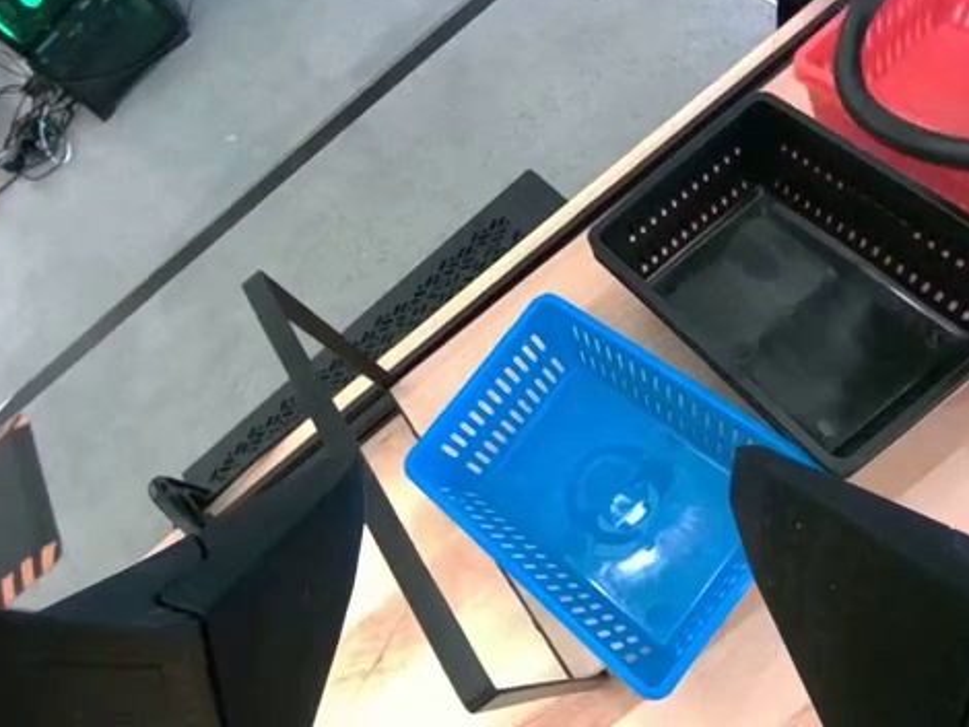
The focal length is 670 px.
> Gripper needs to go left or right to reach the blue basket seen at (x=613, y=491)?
Right for the blue basket seen at (x=613, y=491).
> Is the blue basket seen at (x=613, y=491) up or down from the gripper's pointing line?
The gripper should go down.
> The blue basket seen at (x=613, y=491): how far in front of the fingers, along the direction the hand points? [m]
0.205 metres ahead.
